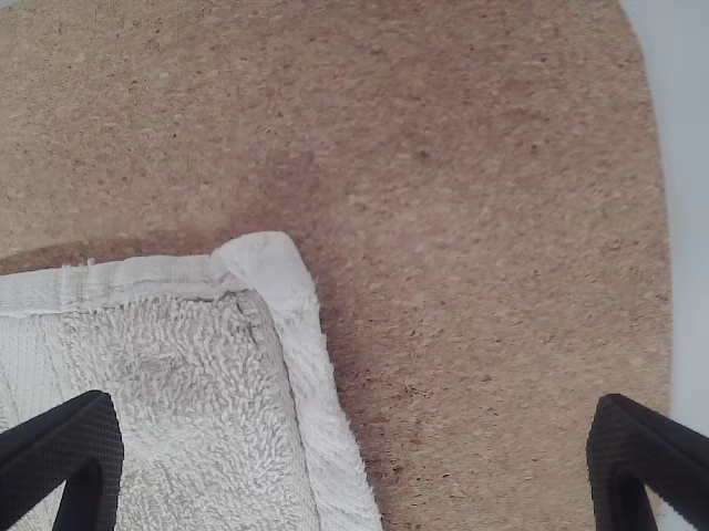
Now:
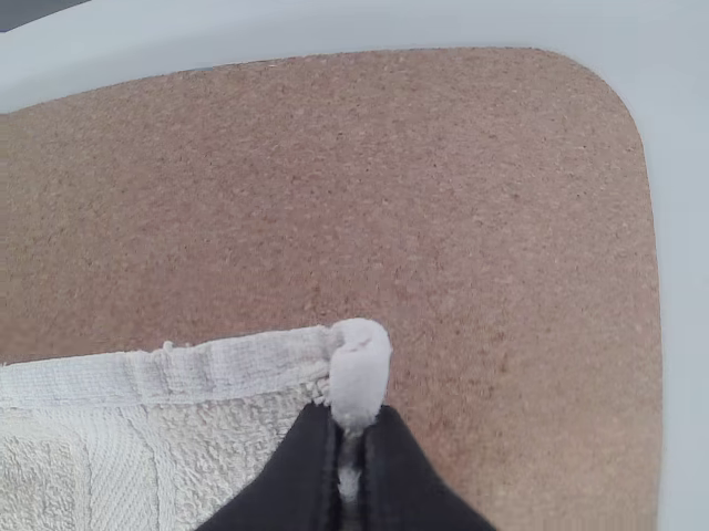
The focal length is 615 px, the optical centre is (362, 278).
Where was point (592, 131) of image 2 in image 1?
[556, 32]
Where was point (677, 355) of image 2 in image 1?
[684, 382]
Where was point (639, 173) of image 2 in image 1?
[639, 103]
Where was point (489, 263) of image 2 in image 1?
[379, 274]
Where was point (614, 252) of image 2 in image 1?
[594, 241]
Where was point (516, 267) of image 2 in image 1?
[426, 276]
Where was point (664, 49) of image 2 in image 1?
out of view
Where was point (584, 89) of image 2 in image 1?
out of view
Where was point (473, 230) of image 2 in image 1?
[350, 220]
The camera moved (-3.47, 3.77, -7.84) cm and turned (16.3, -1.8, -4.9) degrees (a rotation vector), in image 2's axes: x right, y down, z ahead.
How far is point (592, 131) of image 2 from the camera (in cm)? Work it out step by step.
In image 1: (556, 32)
Lens distortion: too large to triangulate
Depth ≈ 19.4 cm
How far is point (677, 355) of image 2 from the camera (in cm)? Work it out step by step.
In image 1: (684, 382)
Lens distortion: too large to triangulate
Depth ≈ 18.7 cm
